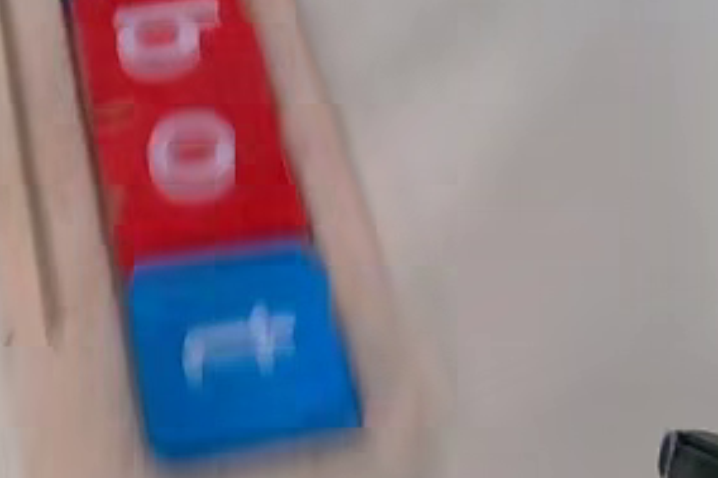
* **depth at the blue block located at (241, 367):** 149 mm
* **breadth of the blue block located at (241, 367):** 31 mm
